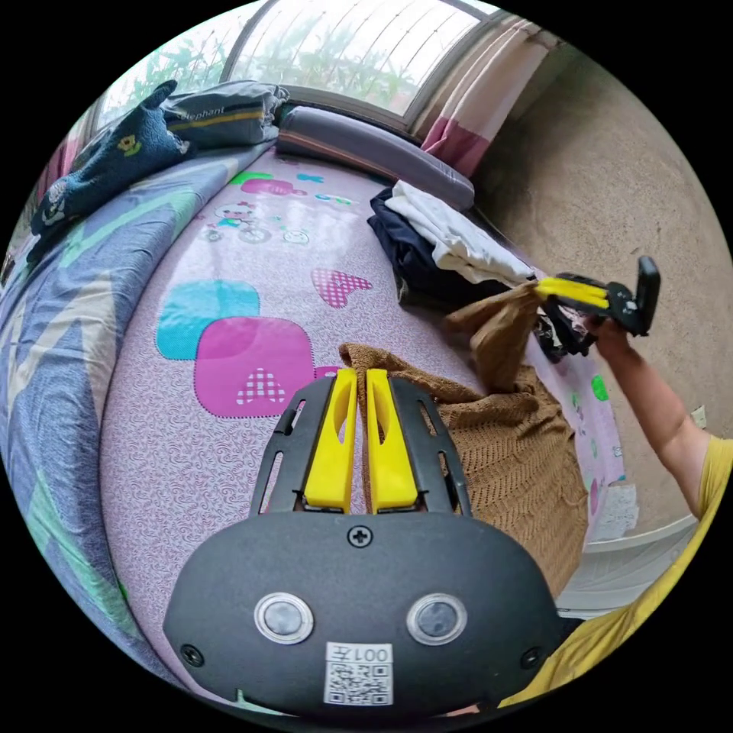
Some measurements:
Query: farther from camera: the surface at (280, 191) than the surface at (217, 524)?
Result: yes
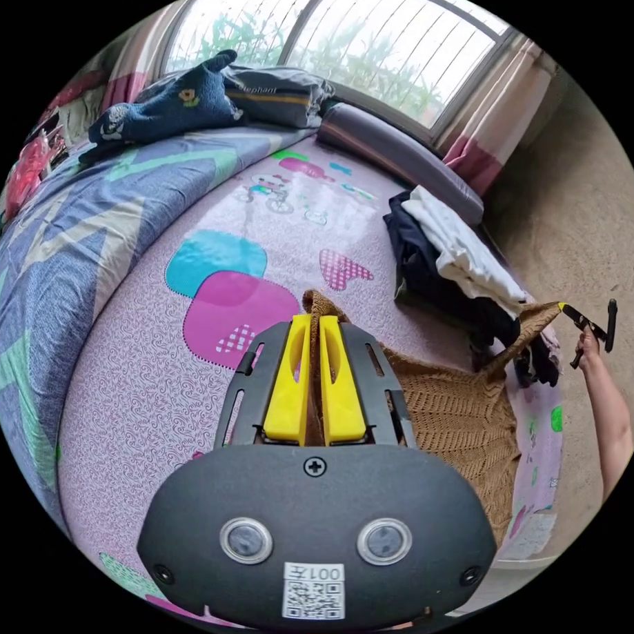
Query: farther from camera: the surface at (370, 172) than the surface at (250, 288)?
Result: yes
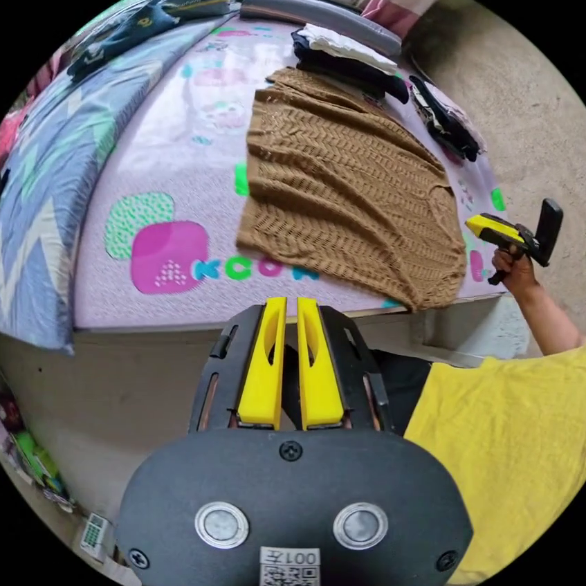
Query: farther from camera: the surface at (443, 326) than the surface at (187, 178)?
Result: yes
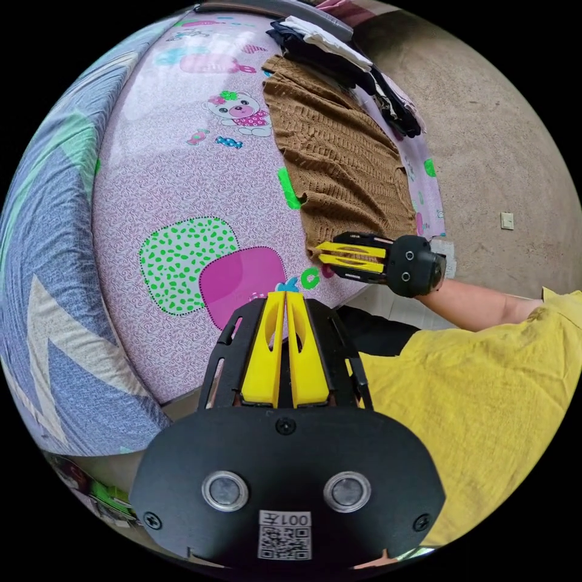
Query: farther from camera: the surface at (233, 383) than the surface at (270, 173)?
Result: no
